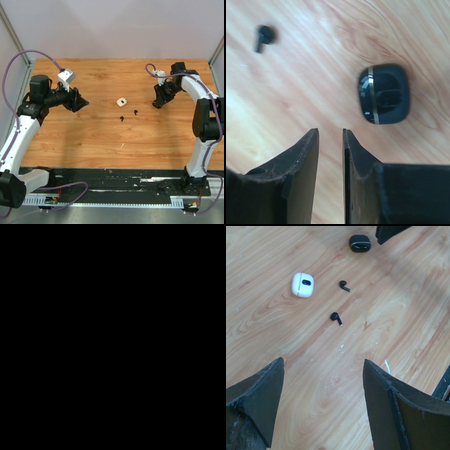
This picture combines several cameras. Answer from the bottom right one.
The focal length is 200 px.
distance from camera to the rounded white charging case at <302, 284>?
Approximately 411 mm.
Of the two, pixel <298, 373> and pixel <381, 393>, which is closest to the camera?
Pixel <381, 393>.
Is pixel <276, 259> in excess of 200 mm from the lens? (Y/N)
Y.
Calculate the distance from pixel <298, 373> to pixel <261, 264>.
Approximately 248 mm.
